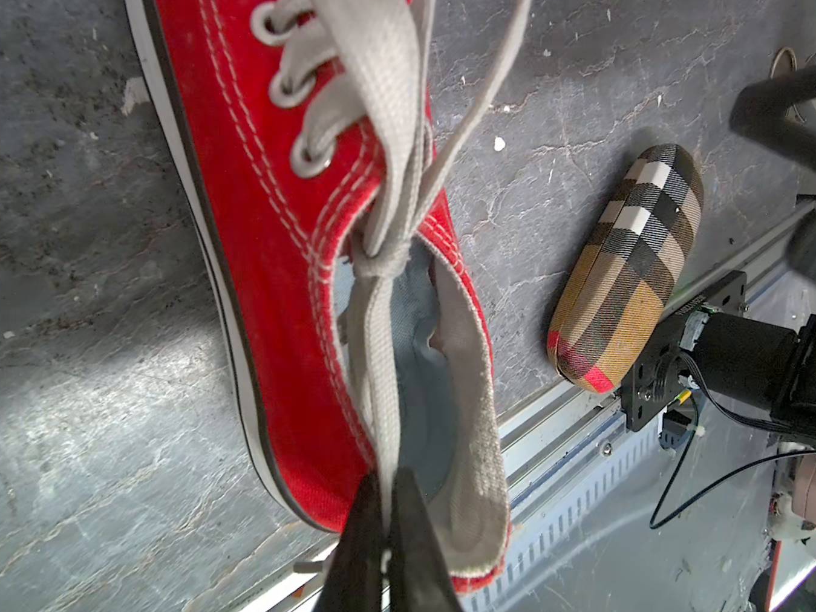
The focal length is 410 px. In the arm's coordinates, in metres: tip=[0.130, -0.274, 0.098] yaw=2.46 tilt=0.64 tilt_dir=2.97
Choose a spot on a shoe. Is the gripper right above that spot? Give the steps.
Shoe: at (281, 39)
Where the gripper would land: (274, 369)
Offset right in the image ≈ -0.015 m
Offset up in the image ≈ 0.096 m
Image right, in the arm's axes = (cos(yaw), sin(yaw)) = (cos(2.46), sin(2.46)) = (-0.777, 0.630)
Image up, in the arm's axes = (-sin(yaw), cos(yaw)) = (-0.630, -0.777)
Move = offset right × image right + offset up × image up = -0.015 × (-0.777, 0.630) + 0.096 × (-0.630, -0.777) = (-0.049, -0.084) m
Target = tip + move = (0.130, -0.274) + (-0.049, -0.084) = (0.081, -0.358) m
Length of the move = √((-0.049)² + (-0.084)²) = 0.097 m
Lined up (within 0.02 m)? 0.097 ≥ 0.02, so no
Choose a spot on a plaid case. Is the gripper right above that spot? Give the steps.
Plaid case: at (628, 268)
Where the gripper would land: (274, 369)
Offset right in the image ≈ 0.200 m
Offset up in the image ≈ 0.025 m
Image right, in the arm's axes = (cos(yaw), sin(yaw)) = (cos(2.46), sin(2.46)) = (-0.777, 0.630)
Image up, in the arm's axes = (-sin(yaw), cos(yaw)) = (-0.630, -0.777)
Move = offset right × image right + offset up × image up = 0.200 × (-0.777, 0.630) + 0.025 × (-0.630, -0.777) = (-0.171, 0.107) m
Target = tip + move = (0.130, -0.274) + (-0.171, 0.107) = (-0.041, -0.167) m
Length of the move = √((-0.171)² + 0.107²) = 0.202 m
Lined up (within 0.02 m)? 0.202 ≥ 0.02, so no
